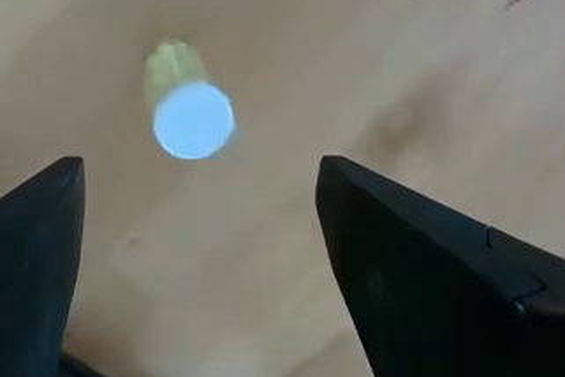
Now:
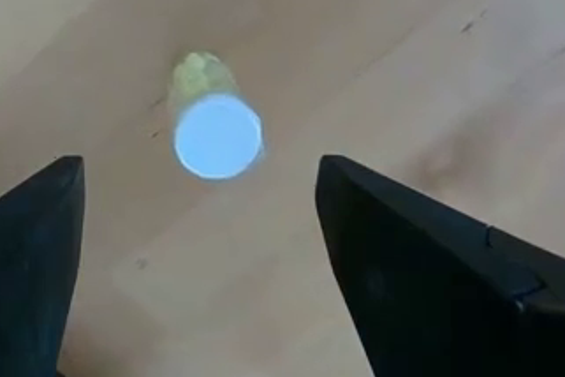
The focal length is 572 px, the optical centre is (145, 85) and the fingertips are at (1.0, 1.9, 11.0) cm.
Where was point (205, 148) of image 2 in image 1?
[183, 132]
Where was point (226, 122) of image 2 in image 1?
[201, 107]
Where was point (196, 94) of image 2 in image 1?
[170, 82]
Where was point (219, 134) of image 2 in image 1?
[195, 119]
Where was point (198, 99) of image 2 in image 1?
[172, 88]
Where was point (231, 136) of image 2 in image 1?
[206, 119]
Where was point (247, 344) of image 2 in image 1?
[236, 309]
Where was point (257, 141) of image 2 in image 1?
[231, 122]
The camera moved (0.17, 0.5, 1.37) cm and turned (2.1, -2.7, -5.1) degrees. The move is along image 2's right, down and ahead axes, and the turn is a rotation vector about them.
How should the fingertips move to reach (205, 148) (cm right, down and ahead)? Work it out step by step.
In image 1: (183, 132)
Lens distortion: small
Corrected for the turn = (183, 132) rotated by (-2.1, 2.7, 5.1) degrees = (205, 158)
Parallax in y = 158 − 148 = 10 px
Pixels from centre = 158 − 85 = 73 px
Depth = (focal length × move down − pixels from centre × move ahead) ÷ parallax = (572 × 0.5 − 73 × 1.37) ÷ 10 = (286 − 100.01) ÷ 10 = 185.99 ÷ 10 = 18.6 cm
Right of the camera = (x − centre x) × depth ÷ focal length = (205 − 145) × 18.6 ÷ 572 = 2.0 cm
Down from the camera = (y − centre y) × depth ÷ focal length = (148 − 85) × 18.6 ÷ 572 = 2.0 cm
Offset = (right, down, depth) − fingertips = (2.0, 2.0, 18.6) − (1.0, 1.9, 11.0) = (1.0, 0.1, 7.6) cm
Between the fingers? no
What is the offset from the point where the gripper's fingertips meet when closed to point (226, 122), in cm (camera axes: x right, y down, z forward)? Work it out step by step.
In image 1: (201, 107)
Lens distortion: small
Corrected for the turn = (201, 107) rotated by (-2.1, 2.7, 5.1) degrees = (225, 134)
Parallax in y = 134 − 122 = 12 px
Pixels from centre = 134 − 85 = 49 px
Depth = (focal length × move down − pixels from centre × move ahead) ÷ parallax = (572 × 0.5 − 49 × 1.37) ÷ 12 = (286 − 67.13) ÷ 12 = 218.87 ÷ 12 = 18.2 cm
Right of the camera = (x − centre x) × depth ÷ focal length = (226 − 145) × 18.2 ÷ 572 = 2.6 cm
Down from the camera = (y − centre y) × depth ÷ focal length = (122 − 85) × 18.2 ÷ 572 = 1.2 cm
Offset = (right, down, depth) − fingertips = (2.6, 1.2, 18.2) − (1.0, 1.9, 11.0) = (1.6, -0.7, 7.2) cm
Between the fingers? no
